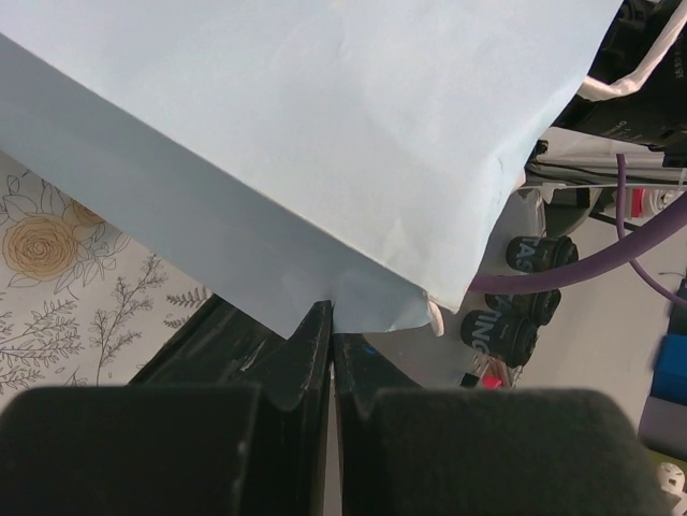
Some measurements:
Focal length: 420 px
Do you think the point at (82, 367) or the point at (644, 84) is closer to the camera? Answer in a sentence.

That would be the point at (644, 84).

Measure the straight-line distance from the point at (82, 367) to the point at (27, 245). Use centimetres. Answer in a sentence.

It's about 9.1 cm.

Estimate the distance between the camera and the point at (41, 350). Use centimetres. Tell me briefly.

Somewhere near 27.0 cm.

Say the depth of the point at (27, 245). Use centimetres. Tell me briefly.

Roughly 25.4 cm from the viewpoint.

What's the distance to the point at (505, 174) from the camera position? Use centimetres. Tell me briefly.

Estimated at 10.6 cm.

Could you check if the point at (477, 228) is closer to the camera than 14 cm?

yes

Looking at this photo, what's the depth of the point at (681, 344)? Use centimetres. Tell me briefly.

About 169.0 cm.

